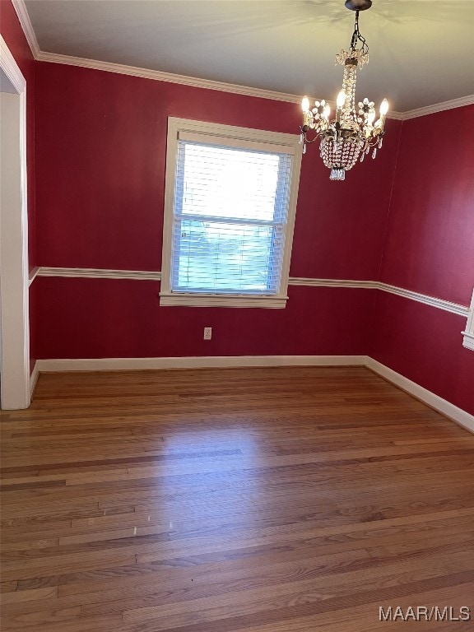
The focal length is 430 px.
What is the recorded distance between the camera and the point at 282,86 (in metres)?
3.52

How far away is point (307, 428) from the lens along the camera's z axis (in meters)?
3.15

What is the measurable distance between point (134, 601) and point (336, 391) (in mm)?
2604

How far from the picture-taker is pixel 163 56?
3.04 meters

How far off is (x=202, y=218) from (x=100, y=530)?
2593 millimetres

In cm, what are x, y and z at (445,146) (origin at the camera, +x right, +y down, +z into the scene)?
(174, -141, 363)

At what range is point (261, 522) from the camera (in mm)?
2150

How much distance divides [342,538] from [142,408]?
1.72 metres

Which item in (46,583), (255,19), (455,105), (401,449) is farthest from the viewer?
(455,105)

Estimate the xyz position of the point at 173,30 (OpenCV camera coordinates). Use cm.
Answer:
(-38, -168, 256)

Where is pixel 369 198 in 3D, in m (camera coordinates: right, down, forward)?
(1.28, -1.14, 4.22)

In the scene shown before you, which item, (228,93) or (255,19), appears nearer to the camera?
(255,19)

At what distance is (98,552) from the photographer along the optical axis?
1.88m

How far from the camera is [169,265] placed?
151 inches

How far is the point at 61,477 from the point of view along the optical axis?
2359 millimetres

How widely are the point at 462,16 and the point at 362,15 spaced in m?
0.48

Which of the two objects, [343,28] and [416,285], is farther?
[416,285]

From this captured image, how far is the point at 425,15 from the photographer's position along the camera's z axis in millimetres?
2168

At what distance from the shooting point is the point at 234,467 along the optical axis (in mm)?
2596

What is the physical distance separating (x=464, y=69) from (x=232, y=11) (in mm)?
1595

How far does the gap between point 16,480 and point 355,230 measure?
3.48 metres

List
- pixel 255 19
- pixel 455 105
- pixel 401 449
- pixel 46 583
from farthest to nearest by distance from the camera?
pixel 455 105
pixel 401 449
pixel 255 19
pixel 46 583

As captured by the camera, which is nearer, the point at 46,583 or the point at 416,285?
the point at 46,583
